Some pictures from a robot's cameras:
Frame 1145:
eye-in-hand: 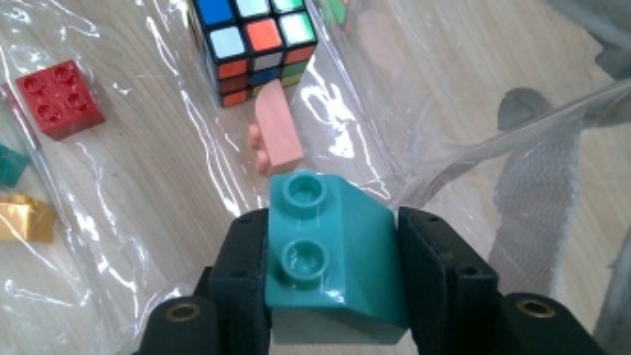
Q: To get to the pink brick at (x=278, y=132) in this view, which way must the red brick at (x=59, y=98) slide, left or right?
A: right
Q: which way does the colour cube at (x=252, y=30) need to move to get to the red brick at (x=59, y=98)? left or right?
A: left
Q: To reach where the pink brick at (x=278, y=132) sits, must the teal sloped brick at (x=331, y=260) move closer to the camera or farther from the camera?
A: farther
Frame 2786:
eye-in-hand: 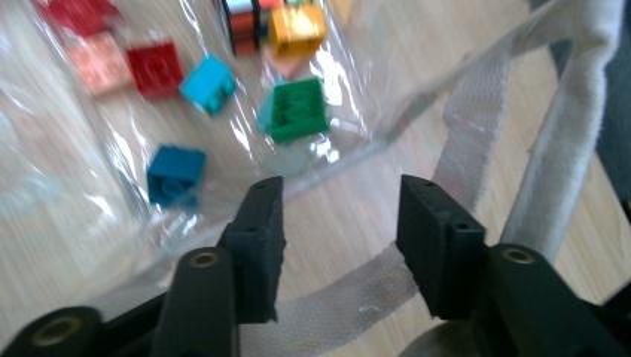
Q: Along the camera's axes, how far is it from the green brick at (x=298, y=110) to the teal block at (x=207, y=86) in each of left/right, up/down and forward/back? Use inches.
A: left by 2.3, up by 0.5 and back by 0.6
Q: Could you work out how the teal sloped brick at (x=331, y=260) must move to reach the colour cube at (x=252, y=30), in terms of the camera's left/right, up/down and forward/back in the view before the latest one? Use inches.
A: left by 1.2, up by 4.0 and forward by 4.7
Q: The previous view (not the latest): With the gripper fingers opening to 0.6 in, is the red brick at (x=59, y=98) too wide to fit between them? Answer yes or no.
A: Yes
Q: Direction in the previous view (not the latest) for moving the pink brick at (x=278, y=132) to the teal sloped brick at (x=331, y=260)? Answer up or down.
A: down
